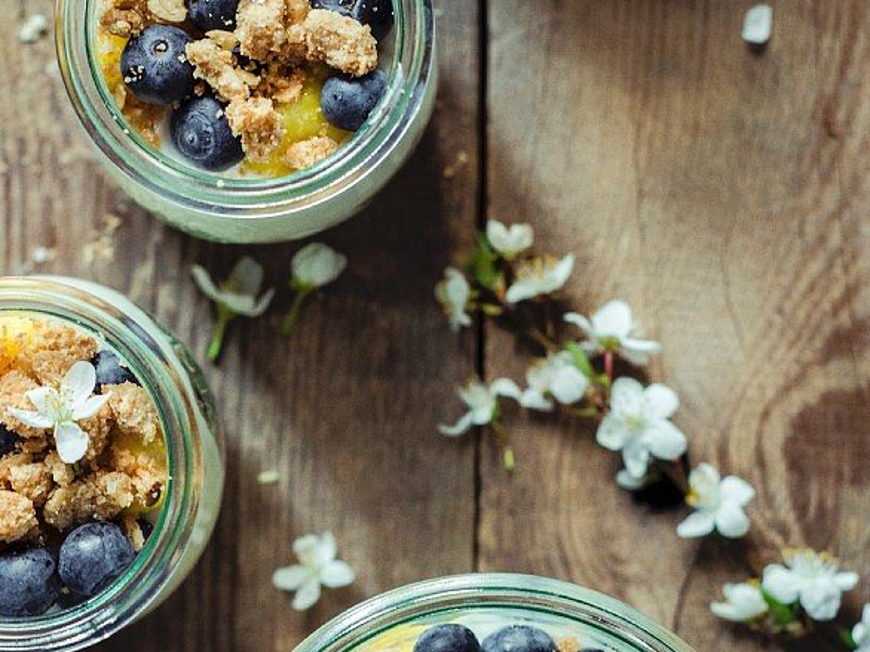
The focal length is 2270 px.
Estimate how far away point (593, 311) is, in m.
0.49
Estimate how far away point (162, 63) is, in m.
0.43
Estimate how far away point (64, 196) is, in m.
0.49
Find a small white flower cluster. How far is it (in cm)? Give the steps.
Position in the image: (587, 377)
Endpoints: (452, 266), (743, 532)
Size in the image = √((743 - 452)² + (532 - 266)²) = 394 px
Actual size ≈ 8.4 cm
Depth = focal length × actual size / size in the image = 2270 × 8.4 / 394 = 48.4 cm
